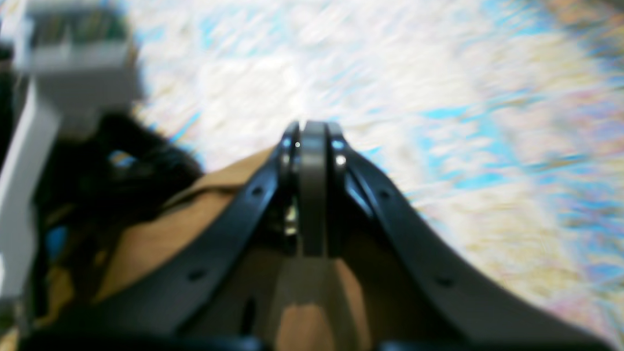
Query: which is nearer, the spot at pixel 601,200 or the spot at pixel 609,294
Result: The spot at pixel 609,294
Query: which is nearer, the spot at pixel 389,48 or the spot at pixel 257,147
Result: The spot at pixel 257,147
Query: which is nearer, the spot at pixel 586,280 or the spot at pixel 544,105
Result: The spot at pixel 586,280
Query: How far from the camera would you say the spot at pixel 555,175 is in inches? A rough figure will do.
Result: ~11 inches
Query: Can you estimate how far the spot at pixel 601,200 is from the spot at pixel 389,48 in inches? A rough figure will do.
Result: ~10 inches
